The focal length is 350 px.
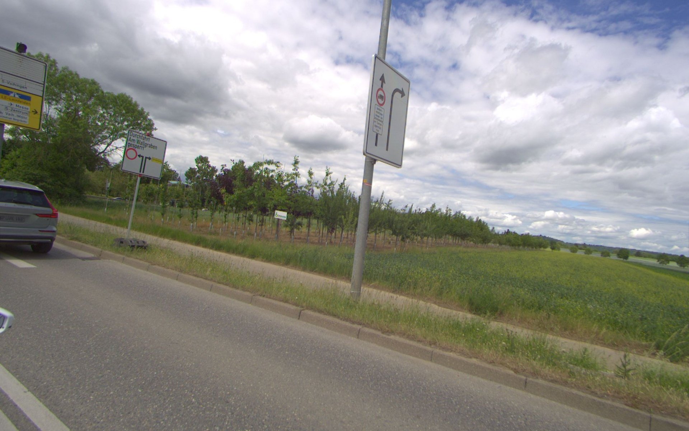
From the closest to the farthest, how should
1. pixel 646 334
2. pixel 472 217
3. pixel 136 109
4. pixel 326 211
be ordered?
pixel 646 334 → pixel 326 211 → pixel 136 109 → pixel 472 217

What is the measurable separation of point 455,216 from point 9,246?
64.9 metres

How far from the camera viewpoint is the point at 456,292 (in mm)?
11974

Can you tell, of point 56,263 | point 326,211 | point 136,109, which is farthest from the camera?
point 136,109

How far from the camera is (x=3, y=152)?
111 ft

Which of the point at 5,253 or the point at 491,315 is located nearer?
the point at 5,253

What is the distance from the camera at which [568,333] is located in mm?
9675

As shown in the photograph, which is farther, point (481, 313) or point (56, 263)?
point (481, 313)

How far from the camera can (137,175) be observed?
888 cm

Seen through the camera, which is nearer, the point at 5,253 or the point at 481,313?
the point at 5,253

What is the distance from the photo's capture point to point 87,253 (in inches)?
341

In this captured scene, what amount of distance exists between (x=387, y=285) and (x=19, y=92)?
20.5 m

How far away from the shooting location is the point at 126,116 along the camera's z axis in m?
34.8

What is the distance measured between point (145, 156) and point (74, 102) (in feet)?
98.9

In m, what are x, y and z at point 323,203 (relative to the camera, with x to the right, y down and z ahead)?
(-1.64, -1.51, 25.31)

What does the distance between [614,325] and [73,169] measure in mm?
43252

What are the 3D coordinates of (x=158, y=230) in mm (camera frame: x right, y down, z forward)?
(-10939, 312, 20600)

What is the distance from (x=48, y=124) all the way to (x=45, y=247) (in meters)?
31.9

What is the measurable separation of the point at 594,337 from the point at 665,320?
8.40 feet

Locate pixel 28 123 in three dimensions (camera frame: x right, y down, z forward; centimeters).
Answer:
(-1639, -507, 1828)

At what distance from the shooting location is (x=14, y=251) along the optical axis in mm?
7722

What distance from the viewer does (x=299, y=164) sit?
2633cm

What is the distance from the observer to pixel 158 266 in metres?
7.26
